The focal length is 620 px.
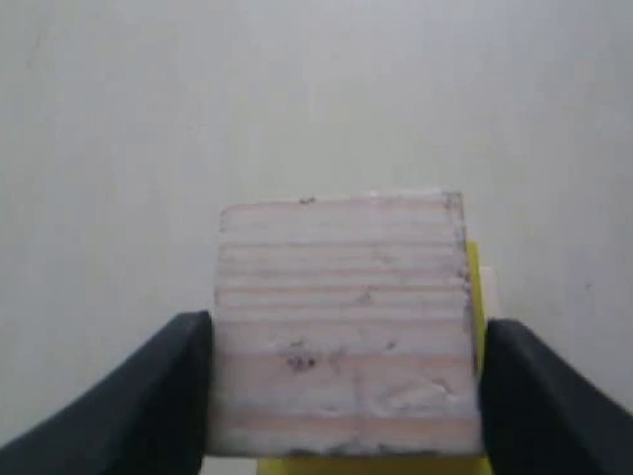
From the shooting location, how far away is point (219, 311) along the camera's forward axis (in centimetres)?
12.1

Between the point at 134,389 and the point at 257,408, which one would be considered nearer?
the point at 134,389

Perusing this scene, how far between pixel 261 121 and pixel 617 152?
189 mm

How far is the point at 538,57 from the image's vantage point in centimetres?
33.2

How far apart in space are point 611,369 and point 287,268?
21.5 cm

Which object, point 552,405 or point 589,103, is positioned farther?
point 589,103

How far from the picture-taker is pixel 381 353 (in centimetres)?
11.3

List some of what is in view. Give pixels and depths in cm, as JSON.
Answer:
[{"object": "larger small wood cube", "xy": [344, 326], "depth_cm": 11.6}]

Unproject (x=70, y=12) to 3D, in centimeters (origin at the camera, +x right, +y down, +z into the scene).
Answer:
(-16.0, -14.7, 41.2)

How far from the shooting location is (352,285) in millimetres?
117

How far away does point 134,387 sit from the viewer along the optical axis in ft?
0.30

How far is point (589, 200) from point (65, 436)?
0.28 meters

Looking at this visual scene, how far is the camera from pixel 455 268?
115 millimetres

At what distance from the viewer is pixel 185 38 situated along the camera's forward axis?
385 mm

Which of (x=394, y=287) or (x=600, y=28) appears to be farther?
(x=600, y=28)

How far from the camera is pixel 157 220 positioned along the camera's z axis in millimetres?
348

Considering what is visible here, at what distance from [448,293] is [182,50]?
314mm

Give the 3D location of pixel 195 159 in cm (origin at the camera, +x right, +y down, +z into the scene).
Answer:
(-6.8, -4.4, 35.6)
